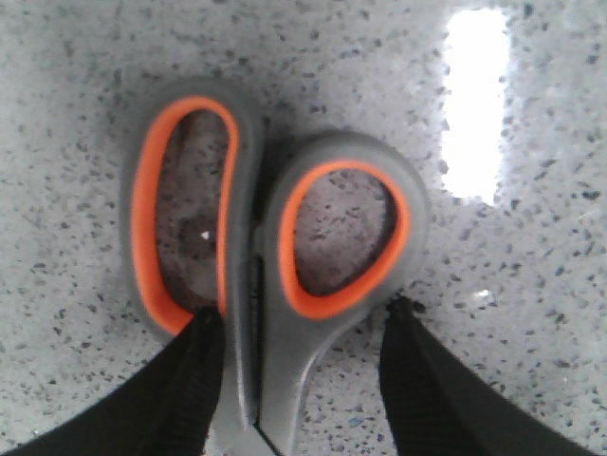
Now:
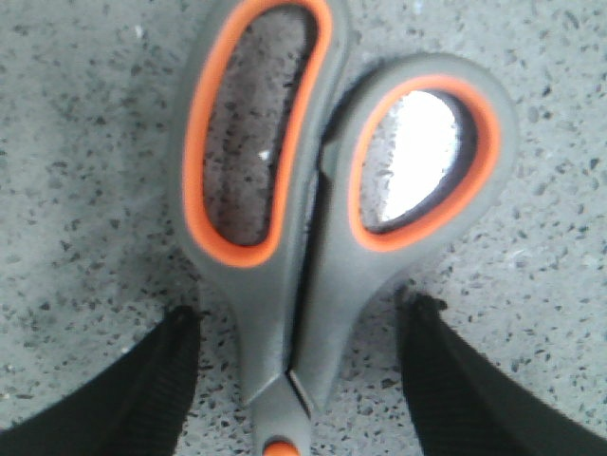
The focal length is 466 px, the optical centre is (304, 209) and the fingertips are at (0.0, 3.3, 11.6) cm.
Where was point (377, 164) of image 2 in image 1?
[308, 231]
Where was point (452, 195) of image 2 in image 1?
[380, 257]
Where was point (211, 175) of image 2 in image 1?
[163, 258]
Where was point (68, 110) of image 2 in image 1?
[37, 220]
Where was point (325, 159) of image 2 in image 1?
[256, 242]
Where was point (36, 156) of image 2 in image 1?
[20, 261]
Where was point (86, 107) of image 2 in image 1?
[51, 216]
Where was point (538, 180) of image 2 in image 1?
[461, 227]
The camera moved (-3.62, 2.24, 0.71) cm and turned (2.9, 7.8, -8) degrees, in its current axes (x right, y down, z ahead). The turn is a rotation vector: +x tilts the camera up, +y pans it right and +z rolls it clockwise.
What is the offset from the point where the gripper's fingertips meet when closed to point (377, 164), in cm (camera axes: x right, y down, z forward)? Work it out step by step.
Match in image 1: (308, 231)
Lens distortion: small
Corrected for the turn = (308, 231) rotated by (-2.9, -7.8, 8) degrees = (240, 251)
Disparity in x = 240 - 377 = -137 px
Pixels from centre = 240 - 304 = -64 px
Depth = (focal length * move right - pixels from centre * move ahead) / disparity = (466 * (-3.62) - (-64) * 0.71) / (-137) = (-1686.92 - (-45.44)) / (-137) = -1641.48 / (-137) = 12.0 cm
Right of the camera = (x - centre x) * depth / focal length = (377 - 304) * 12.0 / 466 = 1.9 cm
Down from the camera = (y - centre y) * depth / focal length = (164 - 209) * 12.0 / 466 = -1.2 cm
Offset = (right, down, depth) - fingertips = (1.9, -1.2, 12.0) - (0.0, 3.3, 11.6) = (1.9, -4.5, 0.4) cm
Between the fingers? no
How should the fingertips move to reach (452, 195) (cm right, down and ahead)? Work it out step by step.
Match in image 1: (380, 257)
Lens distortion: small
Corrected for the turn = (380, 257) rotated by (-2.9, -7.8, 8) degrees = (307, 286)
Disparity in x = 307 - 452 = -145 px
Pixels from centre = 307 - 304 = 3 px
Depth = (focal length * move right - pixels from centre * move ahead) / disparity = (466 * (-3.62) - 3 * 0.71) / (-145) = (-1686.92 - 2.13) / (-145) = -1689.05 / (-145) = 11.6 cm
Right of the camera = (x - centre x) * depth / focal length = (452 - 304) * 11.6 / 466 = 3.7 cm
Down from the camera = (y - centre y) * depth / focal length = (195 - 209) * 11.6 / 466 = -0.3 cm
Offset = (right, down, depth) - fingertips = (3.7, -0.3, 11.6) - (0.0, 3.3, 11.6) = (3.7, -3.6, 0.0) cm
Between the fingers? no
